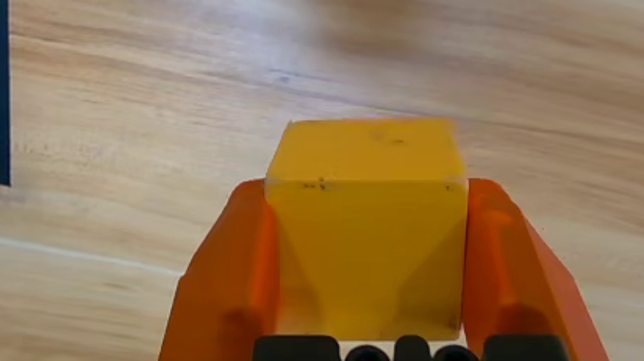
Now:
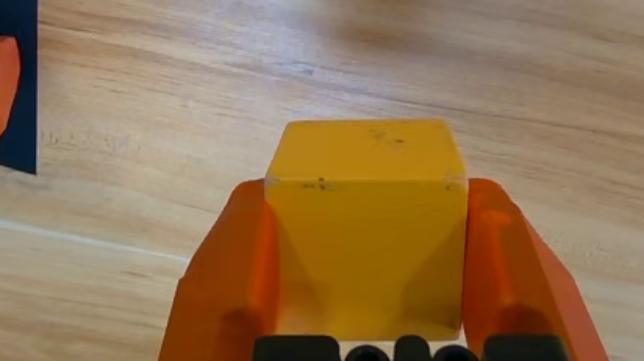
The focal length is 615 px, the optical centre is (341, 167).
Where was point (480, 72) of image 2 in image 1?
[455, 78]
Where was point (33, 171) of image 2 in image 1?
[7, 182]
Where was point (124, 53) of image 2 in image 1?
[97, 63]
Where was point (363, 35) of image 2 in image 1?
[337, 42]
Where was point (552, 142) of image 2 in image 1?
[528, 146]
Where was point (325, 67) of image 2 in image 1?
[301, 75]
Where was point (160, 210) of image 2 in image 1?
[137, 220]
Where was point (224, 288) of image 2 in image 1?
on the gripper
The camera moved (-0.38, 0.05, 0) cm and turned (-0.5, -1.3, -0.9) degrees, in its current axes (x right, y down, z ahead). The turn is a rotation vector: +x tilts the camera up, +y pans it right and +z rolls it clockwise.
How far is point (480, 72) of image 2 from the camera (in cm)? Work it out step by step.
Match in image 1: (455, 78)
Lens distortion: small
Without the rotation = (455, 78) rotated by (0.5, 1.3, 0.9) degrees = (471, 74)
Disparity in x = 471 - 480 = -9 px, too small to triangulate
Estimated depth: about 23.7 cm
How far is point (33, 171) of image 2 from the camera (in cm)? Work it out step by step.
Match in image 1: (7, 182)
Lens distortion: small
Without the rotation = (7, 182) rotated by (0.5, 1.3, 0.9) degrees = (25, 171)
Disparity in x = 25 - 33 = -8 px, too small to triangulate
Estimated depth: about 26.2 cm
